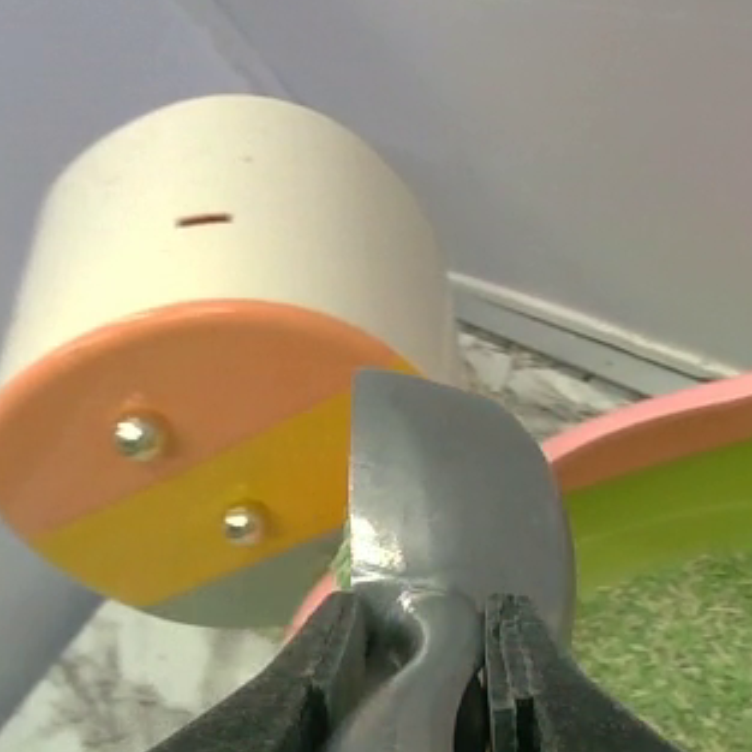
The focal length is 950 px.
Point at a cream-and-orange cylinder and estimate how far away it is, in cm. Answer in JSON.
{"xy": [234, 255], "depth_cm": 39.5}
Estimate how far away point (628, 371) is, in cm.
58.3
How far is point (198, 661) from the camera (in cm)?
62.3
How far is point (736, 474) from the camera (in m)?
0.438
